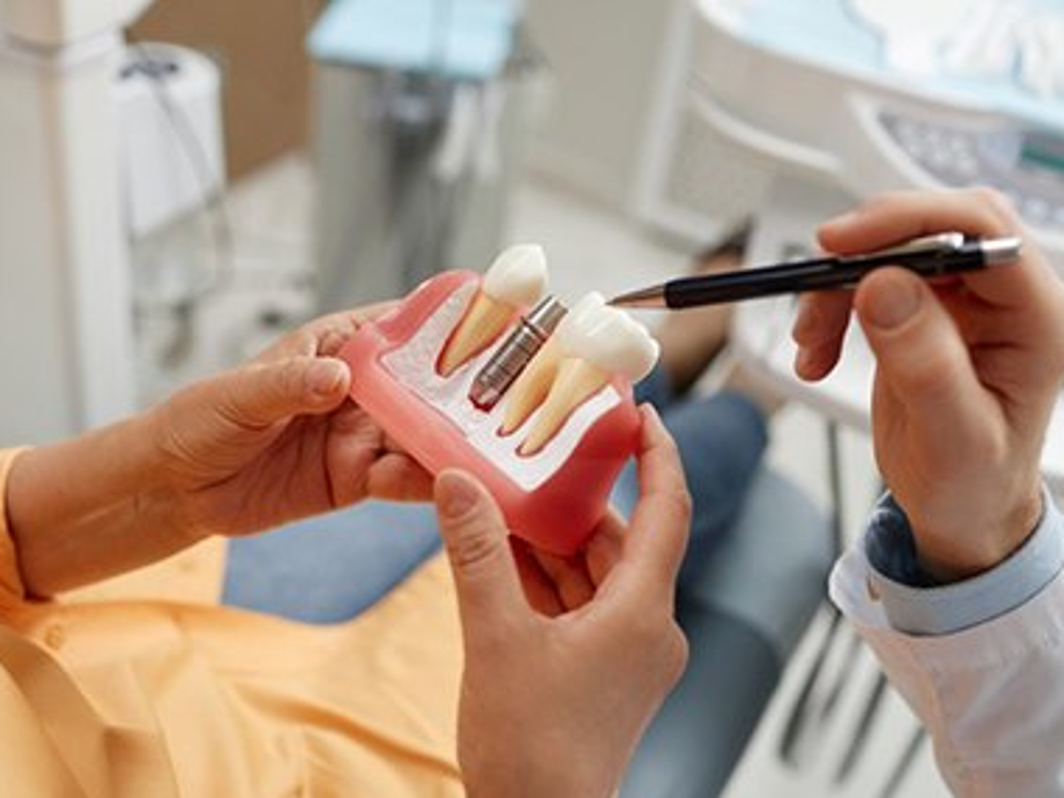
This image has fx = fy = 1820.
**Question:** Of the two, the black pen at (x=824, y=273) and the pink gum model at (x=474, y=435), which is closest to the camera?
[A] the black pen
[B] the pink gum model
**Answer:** A

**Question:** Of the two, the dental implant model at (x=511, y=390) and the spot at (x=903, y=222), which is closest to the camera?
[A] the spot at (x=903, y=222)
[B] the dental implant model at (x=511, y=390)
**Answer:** A

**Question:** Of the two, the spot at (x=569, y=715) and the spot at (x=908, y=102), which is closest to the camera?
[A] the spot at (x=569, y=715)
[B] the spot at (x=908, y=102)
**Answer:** A

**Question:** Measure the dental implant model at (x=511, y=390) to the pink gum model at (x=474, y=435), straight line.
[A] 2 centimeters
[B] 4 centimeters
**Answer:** A

